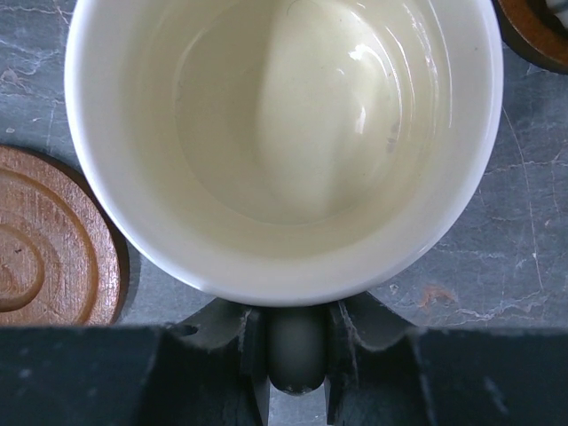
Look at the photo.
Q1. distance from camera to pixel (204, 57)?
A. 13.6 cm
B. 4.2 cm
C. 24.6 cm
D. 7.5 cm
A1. A

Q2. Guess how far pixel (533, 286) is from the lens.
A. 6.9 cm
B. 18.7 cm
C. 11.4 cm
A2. B

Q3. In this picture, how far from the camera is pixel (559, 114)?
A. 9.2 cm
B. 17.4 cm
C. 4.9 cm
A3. B

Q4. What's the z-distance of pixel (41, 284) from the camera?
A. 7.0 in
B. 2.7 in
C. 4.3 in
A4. A

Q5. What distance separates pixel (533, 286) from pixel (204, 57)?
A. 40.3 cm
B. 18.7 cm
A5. B

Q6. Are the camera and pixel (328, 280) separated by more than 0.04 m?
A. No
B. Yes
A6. B

